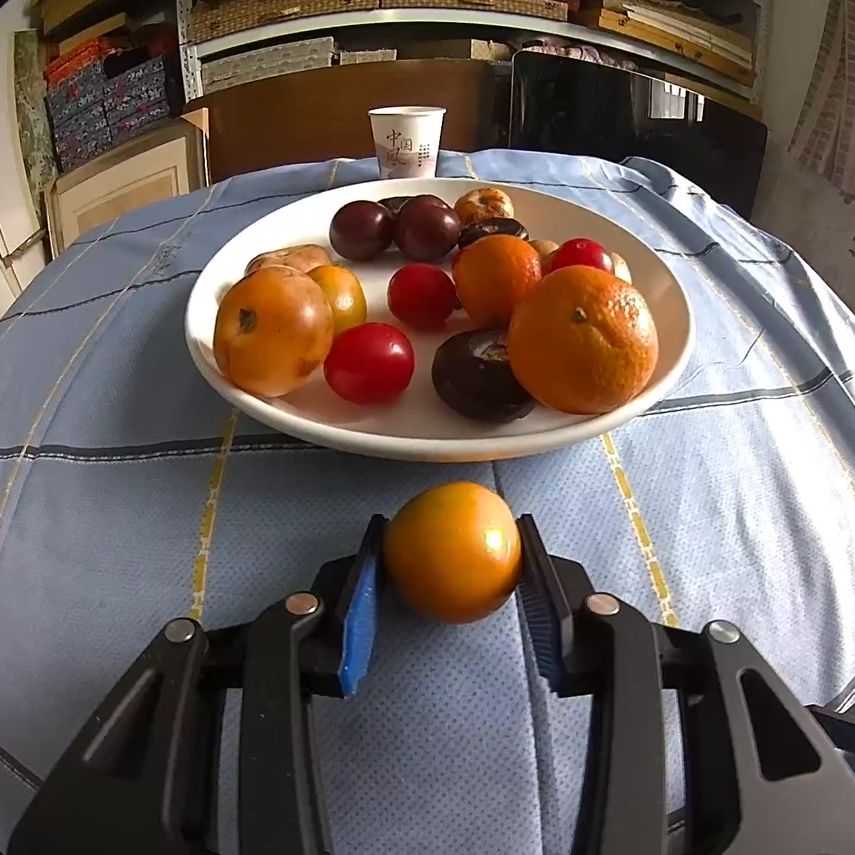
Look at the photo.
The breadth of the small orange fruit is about 3.7 cm.
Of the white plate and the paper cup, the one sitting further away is the paper cup.
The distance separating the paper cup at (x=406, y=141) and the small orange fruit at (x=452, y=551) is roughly 36.4 cm.
